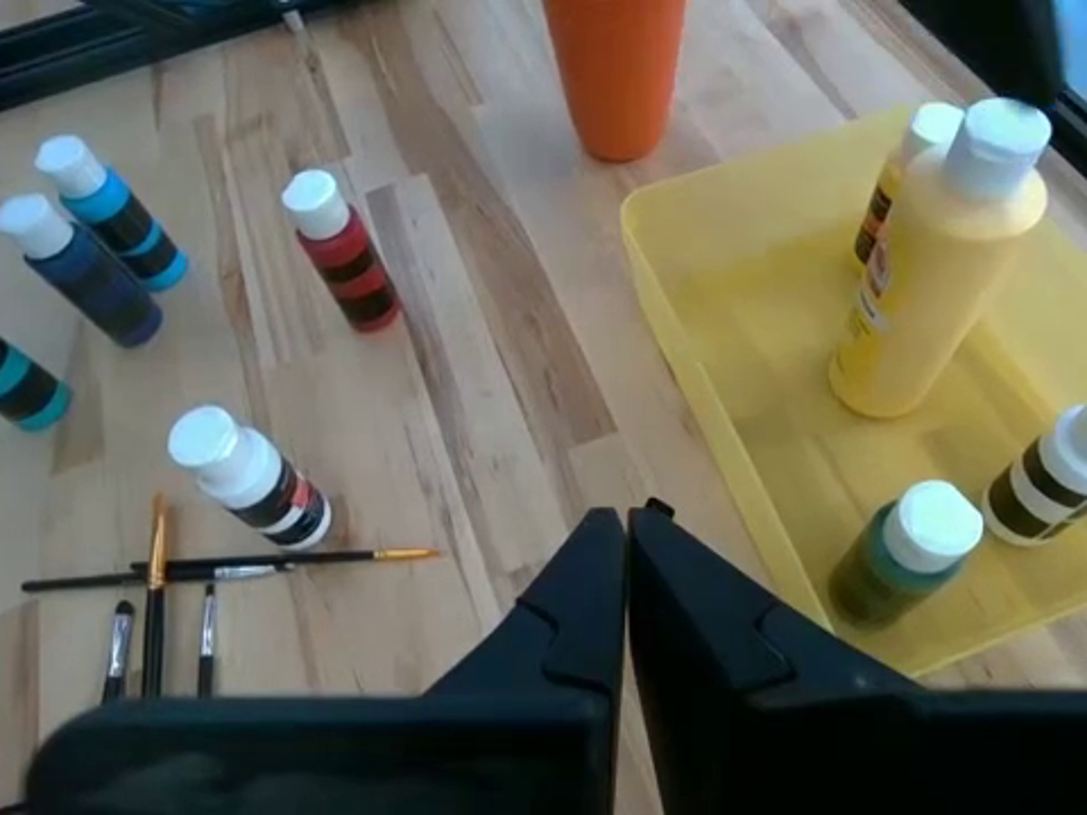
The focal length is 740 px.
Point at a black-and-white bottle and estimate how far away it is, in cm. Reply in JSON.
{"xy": [250, 483], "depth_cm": 30.9}
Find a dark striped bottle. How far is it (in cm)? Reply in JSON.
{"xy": [1079, 476], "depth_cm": 27.5}
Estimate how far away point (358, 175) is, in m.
0.50
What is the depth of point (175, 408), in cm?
42.1
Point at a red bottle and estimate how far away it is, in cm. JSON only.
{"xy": [340, 250], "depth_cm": 37.3}
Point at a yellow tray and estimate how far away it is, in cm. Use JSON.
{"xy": [730, 340], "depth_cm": 40.5}
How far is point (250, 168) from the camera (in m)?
0.51
